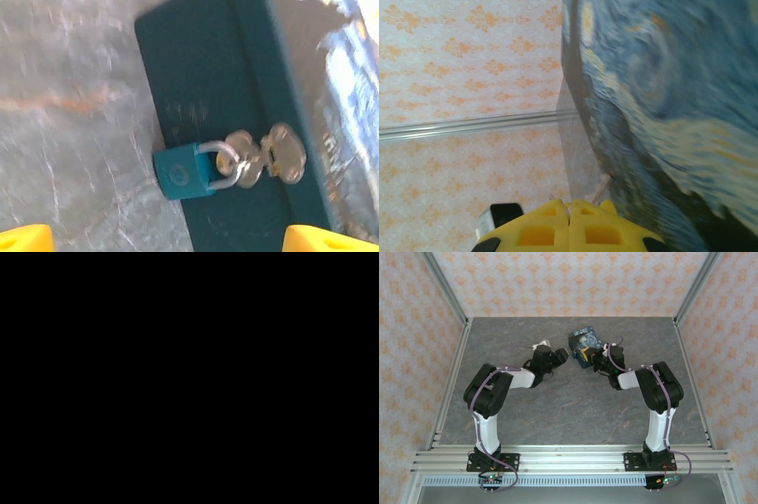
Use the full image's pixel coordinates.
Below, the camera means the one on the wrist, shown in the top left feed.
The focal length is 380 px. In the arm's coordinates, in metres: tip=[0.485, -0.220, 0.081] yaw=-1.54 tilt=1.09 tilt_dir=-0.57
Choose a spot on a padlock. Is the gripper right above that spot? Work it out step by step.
Padlock: at (183, 169)
Spot straight below the gripper: (38, 245)
Gap right in the picture ~ 0.056 m
Gap up in the picture ~ 0.032 m
Picture right, in the arm's axes = (cos(yaw), sin(yaw)) = (cos(-1.54), sin(-1.54)) = (0.031, -1.000)
Picture up, in the arm's axes = (-sin(yaw), cos(yaw)) = (1.000, 0.031)
Move = gap right * picture right + gap up * picture up = 0.056 * (0.031, -1.000) + 0.032 * (1.000, 0.031) = (0.034, -0.055) m
Goal = tip + move = (0.485, -0.220) + (0.034, -0.055) = (0.519, -0.275) m
Length of the move = sqrt(0.034**2 + (-0.055)**2) = 0.065 m
Lined up (within 0.02 m)? 0.065 >= 0.02, so no
